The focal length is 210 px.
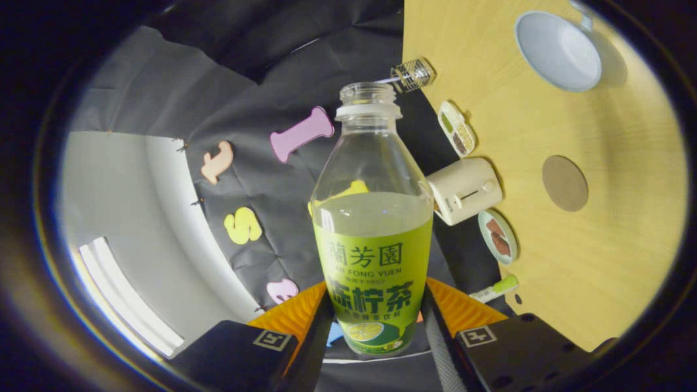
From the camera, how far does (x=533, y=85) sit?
17.2 cm

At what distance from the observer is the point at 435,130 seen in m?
0.65

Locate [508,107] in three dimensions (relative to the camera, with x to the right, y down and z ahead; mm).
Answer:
(293, -193, 276)

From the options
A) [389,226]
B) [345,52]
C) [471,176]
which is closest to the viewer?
[389,226]

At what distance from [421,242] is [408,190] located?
0.096 feet

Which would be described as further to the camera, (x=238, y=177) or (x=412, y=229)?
(x=238, y=177)

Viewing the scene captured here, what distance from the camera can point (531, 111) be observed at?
8.50 inches

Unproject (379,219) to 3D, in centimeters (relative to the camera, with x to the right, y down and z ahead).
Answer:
(1.2, 1.1, 8.4)

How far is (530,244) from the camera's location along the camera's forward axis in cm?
37.6

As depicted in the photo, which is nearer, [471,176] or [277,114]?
[471,176]

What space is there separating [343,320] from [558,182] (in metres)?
0.39

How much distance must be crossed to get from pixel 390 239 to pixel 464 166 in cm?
43.8

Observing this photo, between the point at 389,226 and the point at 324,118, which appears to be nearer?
the point at 389,226

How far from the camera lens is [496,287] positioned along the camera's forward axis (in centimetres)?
47.6

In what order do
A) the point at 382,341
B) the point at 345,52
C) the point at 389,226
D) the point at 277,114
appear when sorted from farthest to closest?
the point at 277,114, the point at 345,52, the point at 382,341, the point at 389,226

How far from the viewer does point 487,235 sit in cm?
58.0

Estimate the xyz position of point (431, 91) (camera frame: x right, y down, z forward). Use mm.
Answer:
(257, -394, 569)

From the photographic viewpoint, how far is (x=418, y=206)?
88 mm

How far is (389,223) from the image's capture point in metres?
0.08

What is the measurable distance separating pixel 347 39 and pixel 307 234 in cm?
98.0

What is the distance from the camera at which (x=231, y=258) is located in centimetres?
105.0

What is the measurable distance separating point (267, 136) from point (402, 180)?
89.8cm

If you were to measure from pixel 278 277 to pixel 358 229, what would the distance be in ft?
3.52
